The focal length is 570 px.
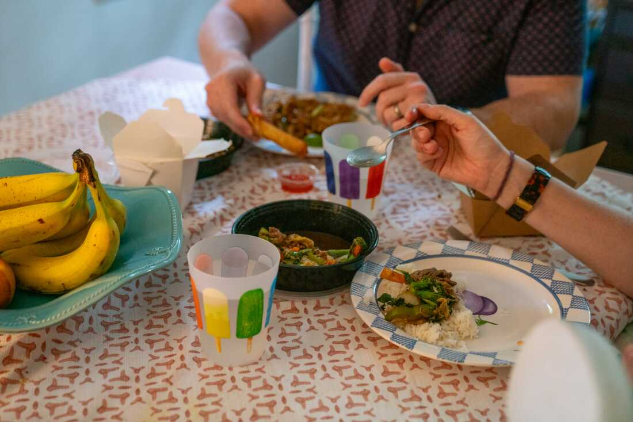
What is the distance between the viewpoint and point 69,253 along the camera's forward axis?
79 centimetres

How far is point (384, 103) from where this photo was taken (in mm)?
1284

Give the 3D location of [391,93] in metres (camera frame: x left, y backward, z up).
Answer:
(-0.17, -1.27, 0.26)

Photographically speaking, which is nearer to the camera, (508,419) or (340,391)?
(508,419)

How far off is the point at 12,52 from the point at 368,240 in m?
2.45

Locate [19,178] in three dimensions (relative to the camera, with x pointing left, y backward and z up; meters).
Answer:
(0.43, -0.83, 0.05)

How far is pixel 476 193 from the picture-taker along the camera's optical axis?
3.47ft

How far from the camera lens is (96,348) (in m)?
0.76

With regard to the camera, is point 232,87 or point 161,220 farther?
point 232,87

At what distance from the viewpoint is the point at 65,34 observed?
9.55 feet

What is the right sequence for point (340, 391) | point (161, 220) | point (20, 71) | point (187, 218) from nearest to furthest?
point (340, 391)
point (161, 220)
point (187, 218)
point (20, 71)

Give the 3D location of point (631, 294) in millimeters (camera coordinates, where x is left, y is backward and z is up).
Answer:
(-509, -928, -134)

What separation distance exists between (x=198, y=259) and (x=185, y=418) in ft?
0.61

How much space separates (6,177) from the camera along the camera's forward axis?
2.75 feet

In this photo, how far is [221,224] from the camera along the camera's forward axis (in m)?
1.08

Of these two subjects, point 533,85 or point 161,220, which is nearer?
point 161,220

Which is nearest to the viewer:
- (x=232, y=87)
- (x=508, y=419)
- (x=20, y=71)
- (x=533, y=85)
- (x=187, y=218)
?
(x=508, y=419)

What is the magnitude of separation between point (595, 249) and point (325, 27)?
1.28m

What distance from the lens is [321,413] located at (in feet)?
2.22

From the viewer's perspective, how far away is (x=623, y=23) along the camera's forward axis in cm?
282

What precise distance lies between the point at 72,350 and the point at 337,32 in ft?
4.70

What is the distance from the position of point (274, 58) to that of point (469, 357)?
3318 millimetres

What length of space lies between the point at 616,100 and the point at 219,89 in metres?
2.43
